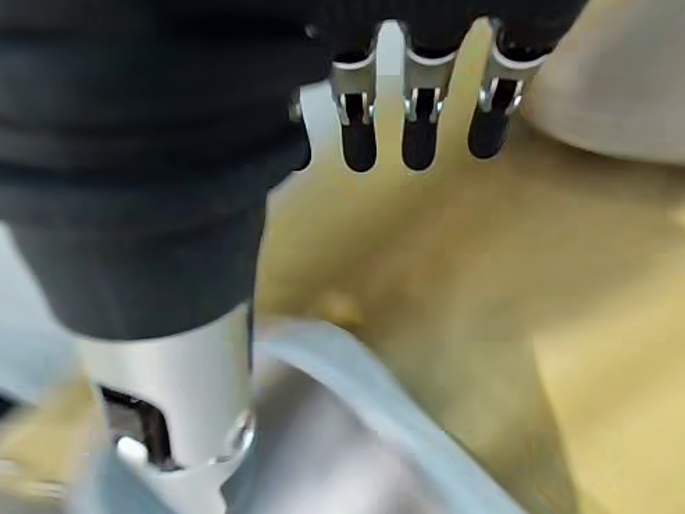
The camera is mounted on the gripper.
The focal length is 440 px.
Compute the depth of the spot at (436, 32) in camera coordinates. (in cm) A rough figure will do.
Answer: 8 centimetres
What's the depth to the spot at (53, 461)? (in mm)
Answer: 208 millimetres
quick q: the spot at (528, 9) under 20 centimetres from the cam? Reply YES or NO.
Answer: YES
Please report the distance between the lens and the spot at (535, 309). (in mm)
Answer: 177 millimetres
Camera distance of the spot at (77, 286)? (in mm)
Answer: 55 millimetres
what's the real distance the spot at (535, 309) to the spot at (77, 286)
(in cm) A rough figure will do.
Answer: 17 centimetres
